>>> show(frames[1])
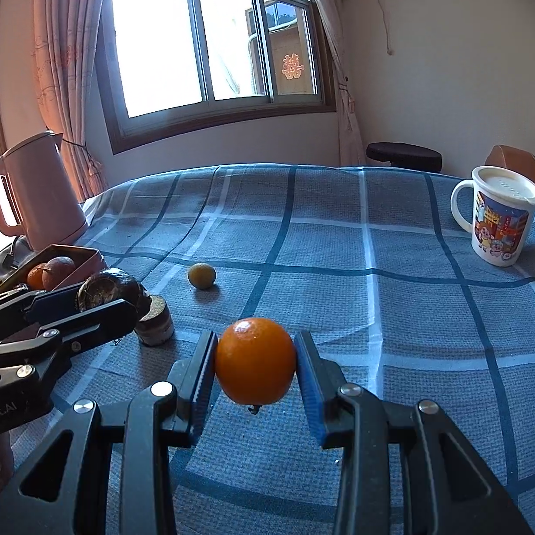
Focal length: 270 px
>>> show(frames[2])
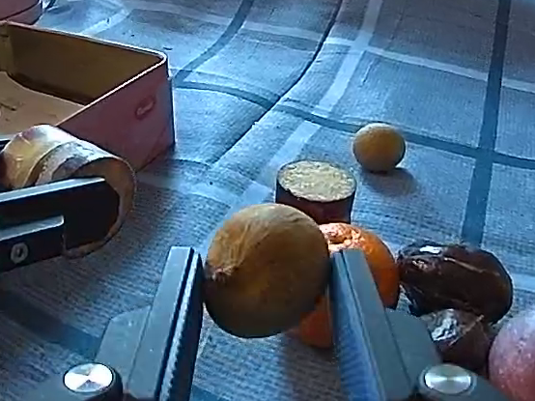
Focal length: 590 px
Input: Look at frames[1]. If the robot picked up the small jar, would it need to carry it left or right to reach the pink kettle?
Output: left
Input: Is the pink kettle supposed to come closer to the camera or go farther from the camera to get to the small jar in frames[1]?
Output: closer
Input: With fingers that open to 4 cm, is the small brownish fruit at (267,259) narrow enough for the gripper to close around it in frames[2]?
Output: yes
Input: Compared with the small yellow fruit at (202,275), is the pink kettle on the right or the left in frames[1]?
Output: left
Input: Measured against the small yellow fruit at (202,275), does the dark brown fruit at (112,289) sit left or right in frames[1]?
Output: left
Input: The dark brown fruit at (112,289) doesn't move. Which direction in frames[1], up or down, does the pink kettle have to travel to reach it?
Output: down
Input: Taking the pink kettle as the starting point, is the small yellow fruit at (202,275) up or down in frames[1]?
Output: down
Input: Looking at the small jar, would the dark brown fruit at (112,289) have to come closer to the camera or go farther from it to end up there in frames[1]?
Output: farther
